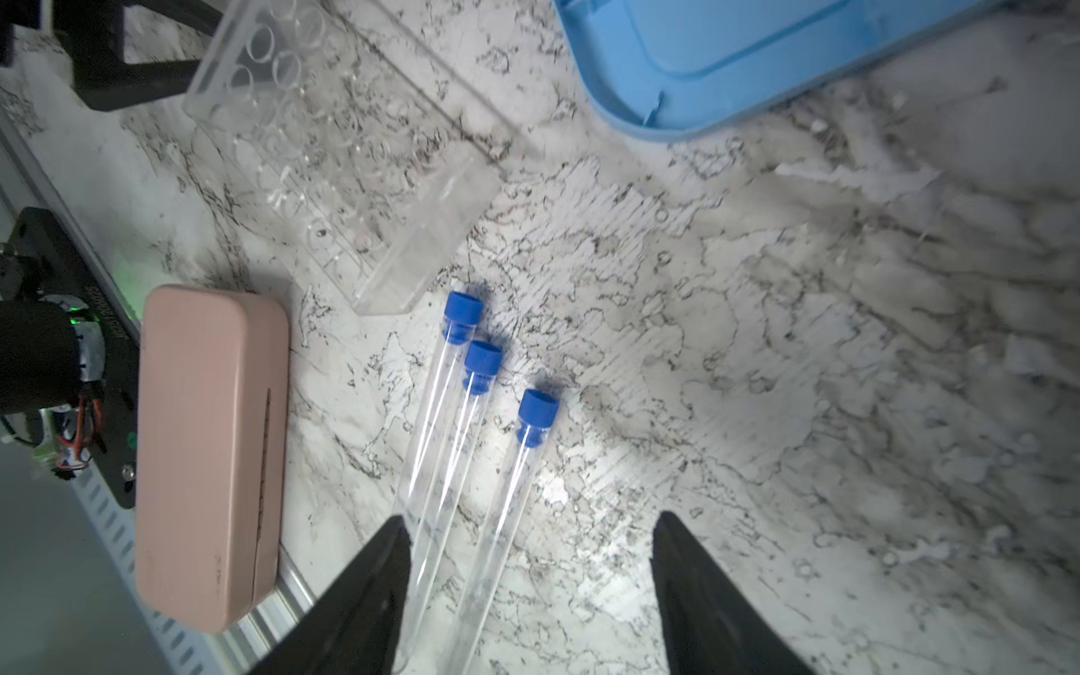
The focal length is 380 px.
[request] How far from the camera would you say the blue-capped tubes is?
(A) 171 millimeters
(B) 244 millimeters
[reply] A
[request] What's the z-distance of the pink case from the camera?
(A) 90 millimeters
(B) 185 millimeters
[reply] B
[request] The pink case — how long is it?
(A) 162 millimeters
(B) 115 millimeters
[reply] A
